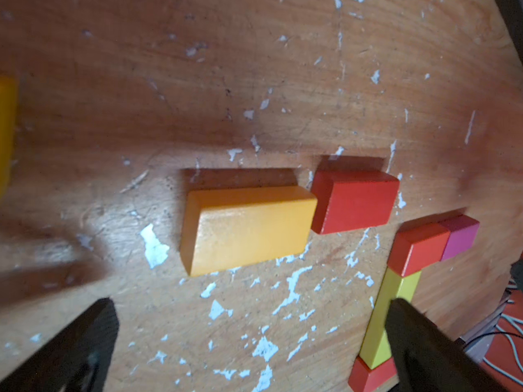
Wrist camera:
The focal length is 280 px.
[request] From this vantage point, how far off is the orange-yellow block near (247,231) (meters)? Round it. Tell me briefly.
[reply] 0.11 metres from the camera.
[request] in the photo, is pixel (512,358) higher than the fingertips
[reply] No.
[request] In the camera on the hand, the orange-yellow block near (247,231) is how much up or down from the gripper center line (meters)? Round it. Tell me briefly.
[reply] 0.01 metres up relative to the gripper axis.
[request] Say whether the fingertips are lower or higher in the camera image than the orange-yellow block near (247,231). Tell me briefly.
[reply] In the camera image, the fingertips appear lower than the orange-yellow block near (247,231).
